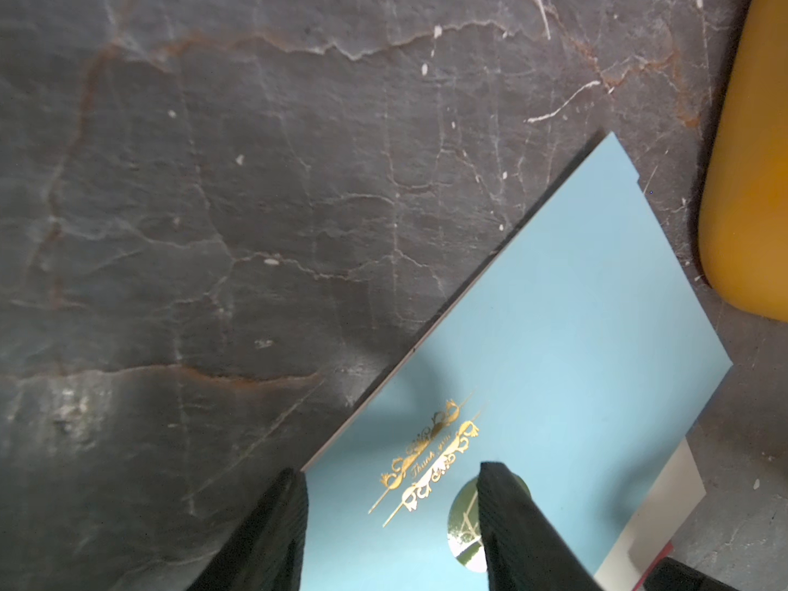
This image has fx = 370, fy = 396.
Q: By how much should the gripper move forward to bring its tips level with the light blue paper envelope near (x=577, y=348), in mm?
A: 47
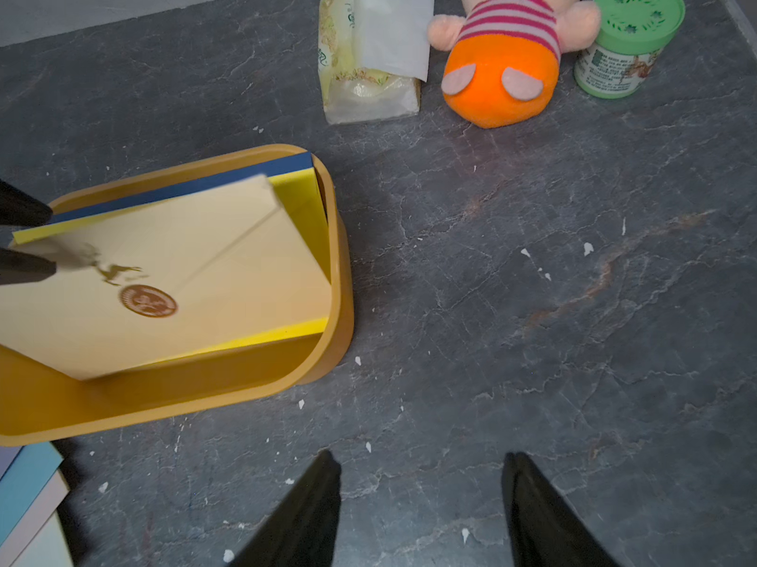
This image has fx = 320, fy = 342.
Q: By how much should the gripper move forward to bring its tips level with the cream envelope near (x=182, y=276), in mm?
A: 115
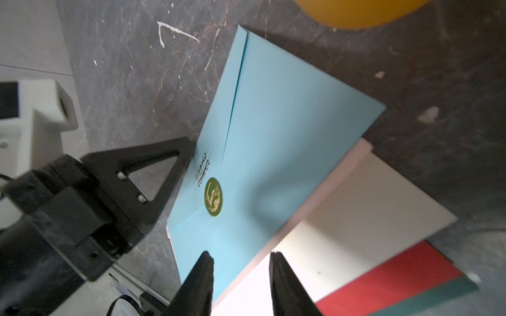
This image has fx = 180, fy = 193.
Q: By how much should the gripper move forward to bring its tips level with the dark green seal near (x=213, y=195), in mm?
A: 65
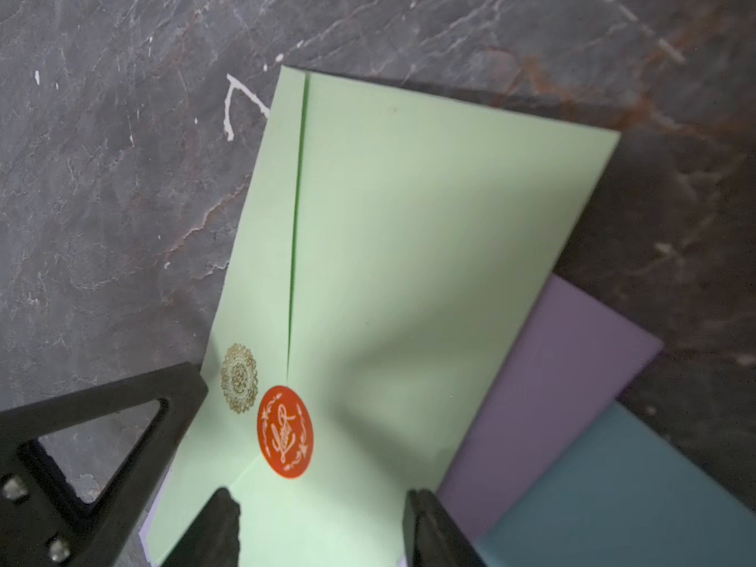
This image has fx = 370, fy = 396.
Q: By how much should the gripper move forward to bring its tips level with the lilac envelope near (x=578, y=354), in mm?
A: 13
